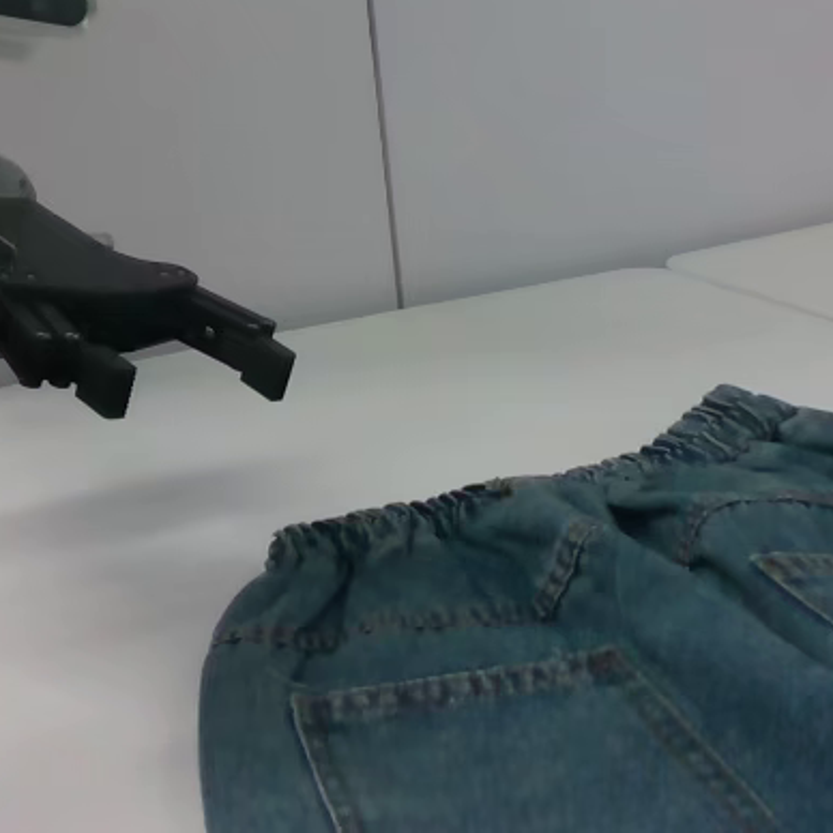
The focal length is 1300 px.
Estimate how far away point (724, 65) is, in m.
0.988
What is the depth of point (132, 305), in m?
0.526
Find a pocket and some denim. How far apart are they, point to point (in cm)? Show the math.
Pocket: pixel (563, 746), depth ≈ 41.9 cm
Denim: pixel (715, 627), depth ≈ 45.3 cm
Offset in the image plane ≈ 6.6 cm
Depth offset = 45.3 − 41.9 = 3.4 cm
Straight-line distance = √(offset in the image plane² + depth offset²) = √(6.6² + 3.4²) = 7.4 cm
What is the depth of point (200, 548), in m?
0.587
